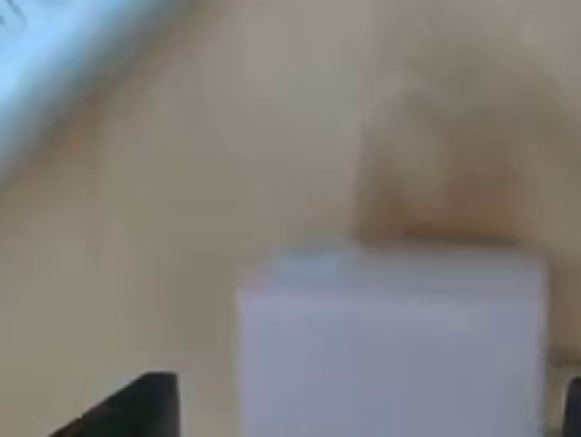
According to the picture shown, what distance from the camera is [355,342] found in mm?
112

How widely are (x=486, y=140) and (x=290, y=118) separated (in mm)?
31

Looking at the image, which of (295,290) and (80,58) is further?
(80,58)

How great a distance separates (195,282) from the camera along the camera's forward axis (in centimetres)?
15.2

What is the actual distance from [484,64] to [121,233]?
67 mm

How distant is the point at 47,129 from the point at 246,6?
4.2 cm

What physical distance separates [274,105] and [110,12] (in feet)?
0.099

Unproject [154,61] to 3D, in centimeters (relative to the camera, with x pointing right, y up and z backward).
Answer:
(-2.3, 2.6, -15.0)

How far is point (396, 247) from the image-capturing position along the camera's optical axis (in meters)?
0.140

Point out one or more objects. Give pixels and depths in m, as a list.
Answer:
- small pale pink cube (391,391): 0.112 m

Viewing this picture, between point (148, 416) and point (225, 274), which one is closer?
point (148, 416)

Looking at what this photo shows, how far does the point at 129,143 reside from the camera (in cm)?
15.2

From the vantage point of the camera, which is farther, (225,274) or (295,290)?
(225,274)

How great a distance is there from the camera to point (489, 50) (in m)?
0.136

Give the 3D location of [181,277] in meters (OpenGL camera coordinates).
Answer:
(-0.019, -0.010, -0.153)

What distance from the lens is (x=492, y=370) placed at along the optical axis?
10.9 centimetres

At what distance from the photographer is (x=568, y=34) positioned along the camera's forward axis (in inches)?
5.25

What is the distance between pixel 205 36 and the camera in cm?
14.7
